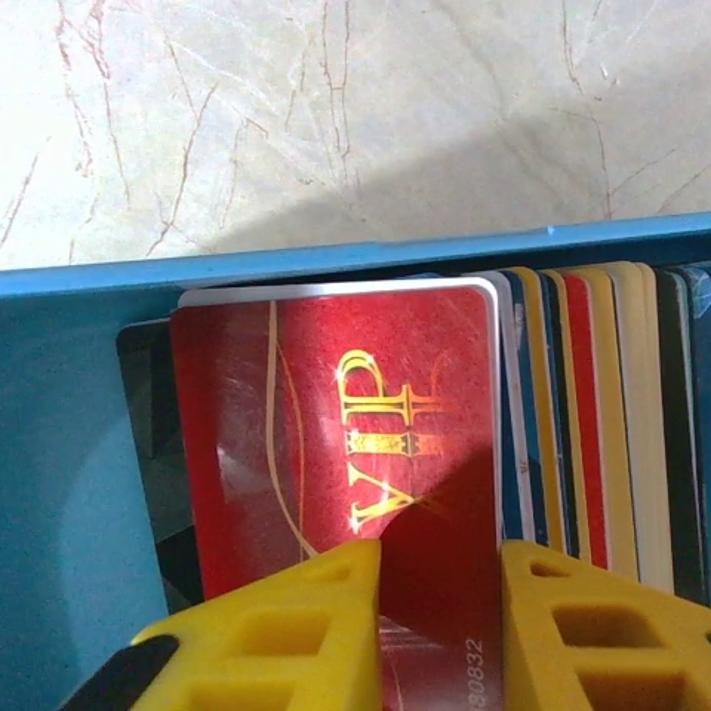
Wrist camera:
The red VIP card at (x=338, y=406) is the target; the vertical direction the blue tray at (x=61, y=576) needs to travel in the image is up.
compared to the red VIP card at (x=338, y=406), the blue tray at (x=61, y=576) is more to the left in this shot.
